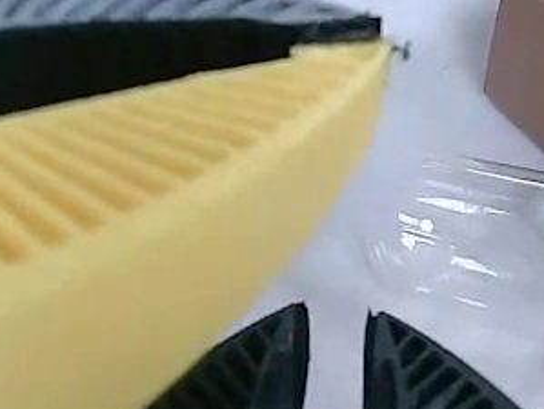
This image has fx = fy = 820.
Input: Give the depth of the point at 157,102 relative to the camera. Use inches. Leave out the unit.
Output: 3
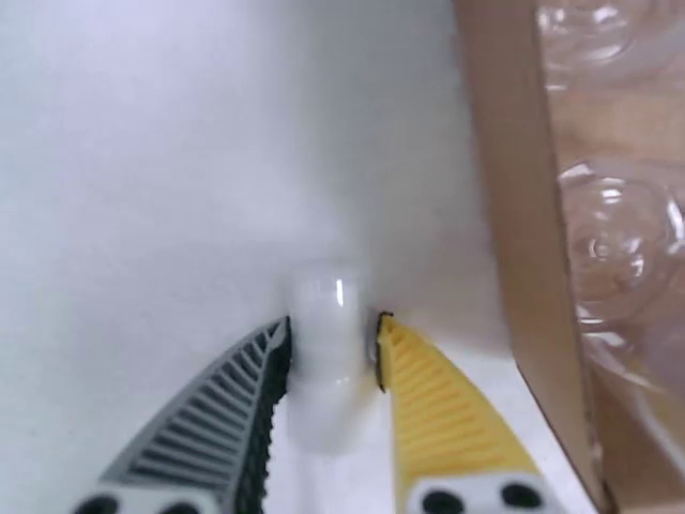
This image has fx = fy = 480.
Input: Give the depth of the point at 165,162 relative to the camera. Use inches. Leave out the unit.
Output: 5
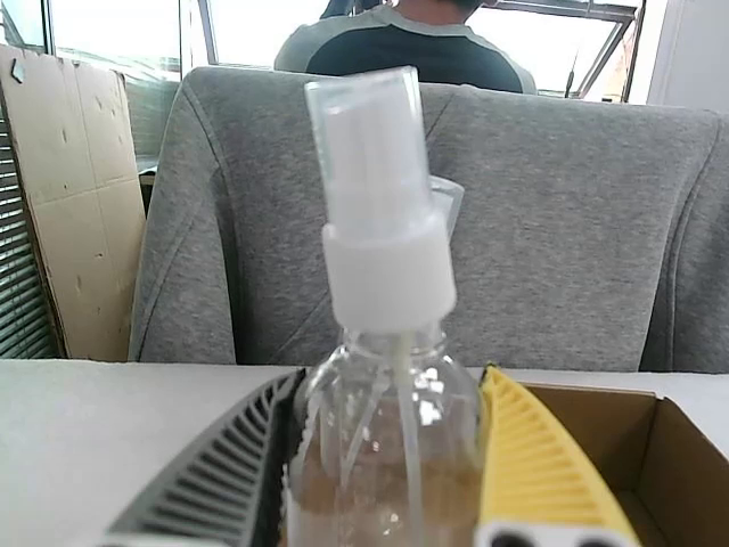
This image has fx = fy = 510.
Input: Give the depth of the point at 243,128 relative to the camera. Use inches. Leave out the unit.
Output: 14
